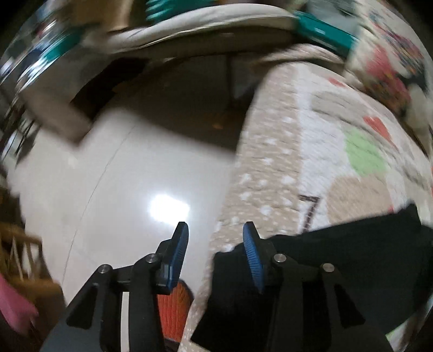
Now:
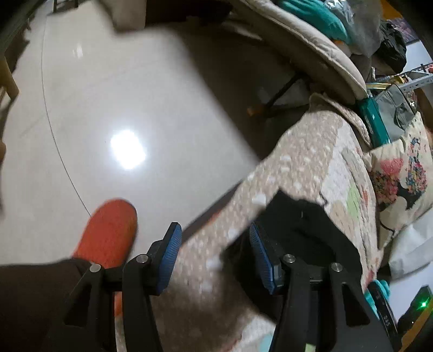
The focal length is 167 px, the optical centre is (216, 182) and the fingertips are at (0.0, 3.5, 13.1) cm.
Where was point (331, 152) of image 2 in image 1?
[297, 121]
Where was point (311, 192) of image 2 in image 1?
[287, 204]
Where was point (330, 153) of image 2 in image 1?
[295, 125]
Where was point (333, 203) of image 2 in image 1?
[329, 191]
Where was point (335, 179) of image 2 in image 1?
[319, 152]
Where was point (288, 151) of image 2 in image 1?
[245, 165]
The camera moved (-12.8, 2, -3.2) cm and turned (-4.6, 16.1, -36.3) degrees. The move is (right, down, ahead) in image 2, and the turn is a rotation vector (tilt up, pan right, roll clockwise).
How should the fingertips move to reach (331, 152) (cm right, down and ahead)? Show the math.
In image 1: (297, 121)
Lens distortion: too large to triangulate
Depth ≈ 25.2 cm
Right of the camera ≈ 21.5 cm
Down from the camera ≈ -5.5 cm
Offset = (right, down, depth) − fingertips = (21.5, -5.5, 25.2) − (0.0, 3.5, 13.1) = (21.5, -9.0, 12.1) cm
Between the fingers? no
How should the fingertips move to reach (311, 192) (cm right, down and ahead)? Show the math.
In image 1: (287, 204)
Lens distortion: too large to triangulate
Depth ≈ 20.5 cm
Right of the camera ≈ 13.4 cm
Down from the camera ≈ 1.4 cm
Offset = (right, down, depth) − fingertips = (13.4, 1.4, 20.5) − (0.0, 3.5, 13.1) = (13.4, -2.1, 7.4) cm
Between the fingers? no
